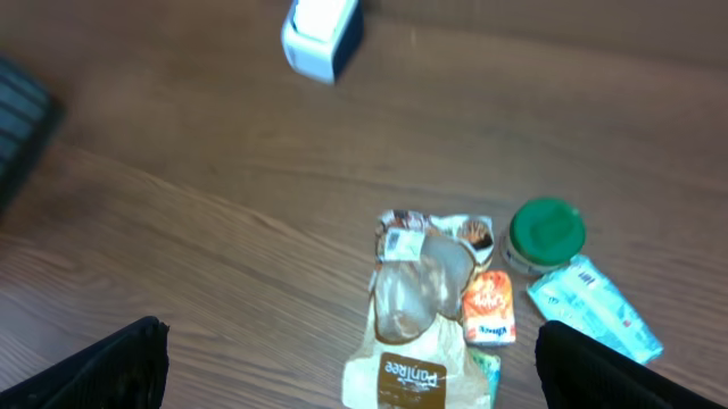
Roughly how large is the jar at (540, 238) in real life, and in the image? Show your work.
True size ~ 9.1 cm
Edge pixels: (512, 267), (573, 206)
Apparent size = sqrt((573 - 512)**2 + (267 - 206)**2) = 86 px
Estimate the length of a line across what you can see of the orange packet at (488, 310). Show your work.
True size ~ 7.5 cm
Edge pixels: (485, 272), (491, 344)
Apparent size = sqrt((491 - 485)**2 + (344 - 272)**2) = 72 px
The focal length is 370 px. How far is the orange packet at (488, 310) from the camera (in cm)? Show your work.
Distance = focal length * true size / apparent size = 370 * 7.5 / 72 = 38.5 cm
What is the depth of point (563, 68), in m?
0.501
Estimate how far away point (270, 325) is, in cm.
45.4
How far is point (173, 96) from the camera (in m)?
0.618
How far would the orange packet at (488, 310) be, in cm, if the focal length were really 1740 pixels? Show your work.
Distance = focal length * true size / apparent size = 1740 * 7.5 / 72 = 181.2 cm
